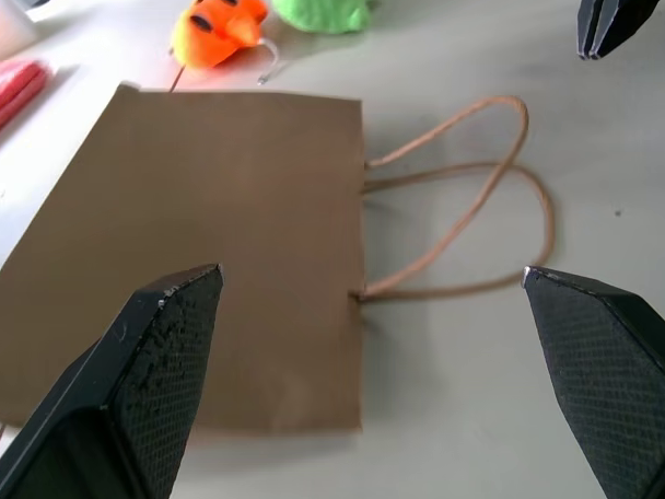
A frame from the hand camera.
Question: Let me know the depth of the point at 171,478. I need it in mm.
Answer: Around 70 millimetres

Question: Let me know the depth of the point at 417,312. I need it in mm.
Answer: Around 191 millimetres

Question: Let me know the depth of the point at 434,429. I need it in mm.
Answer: Around 159 millimetres

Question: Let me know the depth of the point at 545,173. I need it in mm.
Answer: Around 217 millimetres

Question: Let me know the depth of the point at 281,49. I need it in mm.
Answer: Around 376 millimetres

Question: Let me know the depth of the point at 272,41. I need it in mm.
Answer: Around 387 millimetres

